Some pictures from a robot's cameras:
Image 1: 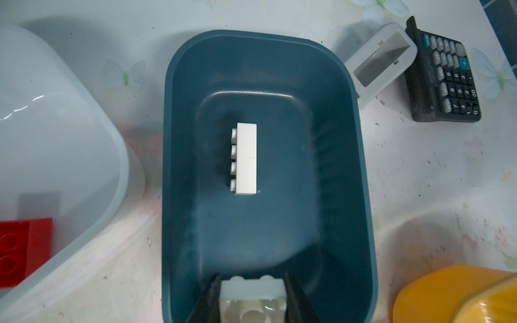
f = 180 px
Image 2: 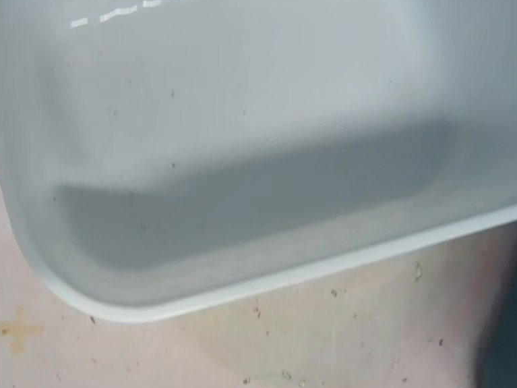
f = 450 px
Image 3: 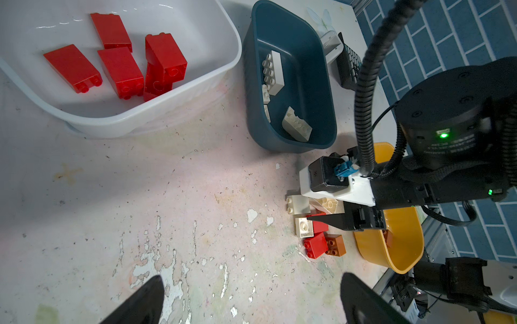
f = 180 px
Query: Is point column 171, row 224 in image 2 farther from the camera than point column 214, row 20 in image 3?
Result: No
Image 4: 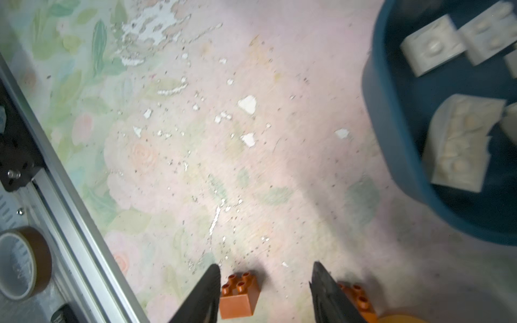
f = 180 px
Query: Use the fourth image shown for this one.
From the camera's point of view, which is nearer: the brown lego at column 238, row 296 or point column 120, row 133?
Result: The brown lego at column 238, row 296
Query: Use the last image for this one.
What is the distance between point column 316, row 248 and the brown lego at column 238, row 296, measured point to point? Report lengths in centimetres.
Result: Approx. 8.4 cm
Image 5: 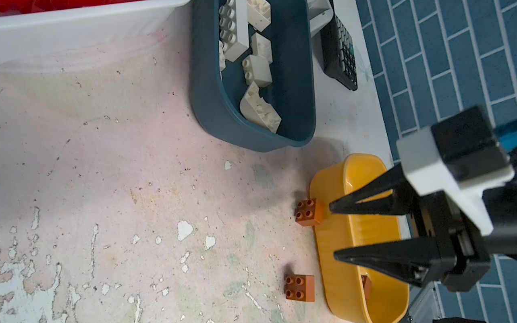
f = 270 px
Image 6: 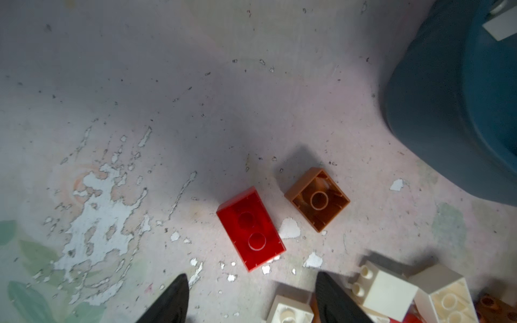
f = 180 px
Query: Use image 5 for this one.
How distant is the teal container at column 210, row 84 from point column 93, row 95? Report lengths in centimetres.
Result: Approx. 11.2 cm
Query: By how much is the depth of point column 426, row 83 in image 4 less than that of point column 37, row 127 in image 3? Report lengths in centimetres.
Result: 3.5 cm
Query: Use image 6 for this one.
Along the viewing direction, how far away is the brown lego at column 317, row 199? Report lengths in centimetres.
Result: Approx. 13.8 cm
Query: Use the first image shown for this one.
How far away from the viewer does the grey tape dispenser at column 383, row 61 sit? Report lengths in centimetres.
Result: Approx. 21.9 cm
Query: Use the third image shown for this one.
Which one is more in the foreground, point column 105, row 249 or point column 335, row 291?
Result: Point column 105, row 249
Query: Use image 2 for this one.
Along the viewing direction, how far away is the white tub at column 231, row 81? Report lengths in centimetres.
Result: Approx. 25.9 cm
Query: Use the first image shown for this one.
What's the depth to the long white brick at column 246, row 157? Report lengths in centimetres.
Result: Approx. 17.1 cm
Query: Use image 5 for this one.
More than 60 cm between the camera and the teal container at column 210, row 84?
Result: No
